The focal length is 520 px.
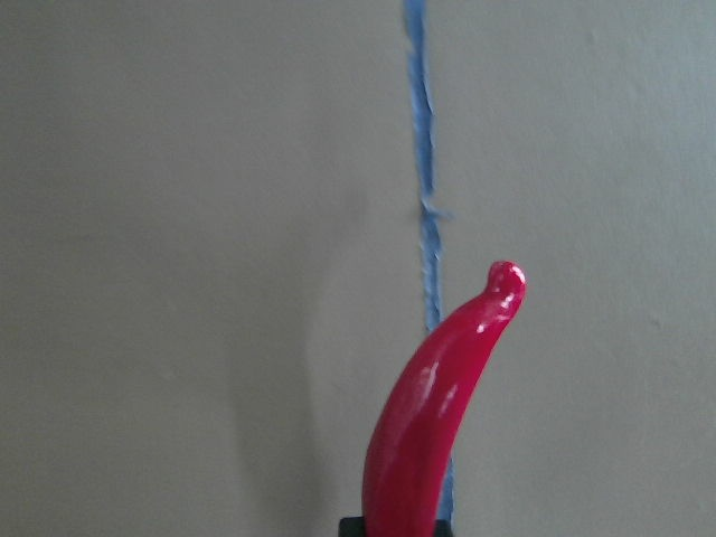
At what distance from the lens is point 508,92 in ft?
0.75

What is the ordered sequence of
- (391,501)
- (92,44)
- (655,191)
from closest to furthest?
(391,501), (92,44), (655,191)

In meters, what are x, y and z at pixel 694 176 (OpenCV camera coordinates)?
(0.158, -0.045, 0.245)

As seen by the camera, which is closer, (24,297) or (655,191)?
(24,297)

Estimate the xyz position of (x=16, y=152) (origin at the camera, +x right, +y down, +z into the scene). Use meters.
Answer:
(-0.133, -0.046, 0.201)

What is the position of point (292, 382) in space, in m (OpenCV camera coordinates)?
(-0.028, 0.047, 0.221)

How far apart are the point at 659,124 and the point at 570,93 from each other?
0.154 feet

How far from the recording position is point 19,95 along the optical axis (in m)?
0.20

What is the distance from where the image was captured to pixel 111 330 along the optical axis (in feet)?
0.69

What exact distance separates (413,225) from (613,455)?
0.15m

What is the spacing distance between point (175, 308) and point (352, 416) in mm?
88

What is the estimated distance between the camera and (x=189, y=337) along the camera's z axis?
214mm

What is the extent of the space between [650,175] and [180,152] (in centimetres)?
21.0

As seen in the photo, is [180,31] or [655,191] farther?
[655,191]

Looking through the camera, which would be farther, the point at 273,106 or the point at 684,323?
the point at 684,323

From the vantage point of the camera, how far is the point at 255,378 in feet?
0.72

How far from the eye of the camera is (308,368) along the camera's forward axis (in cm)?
22.1

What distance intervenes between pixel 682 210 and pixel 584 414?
4.20 inches

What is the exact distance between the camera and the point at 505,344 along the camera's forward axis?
0.770 ft

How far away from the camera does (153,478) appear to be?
0.703ft

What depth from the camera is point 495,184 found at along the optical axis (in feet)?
0.75

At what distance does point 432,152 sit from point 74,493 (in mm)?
204

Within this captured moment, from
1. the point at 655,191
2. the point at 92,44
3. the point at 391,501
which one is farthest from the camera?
the point at 655,191
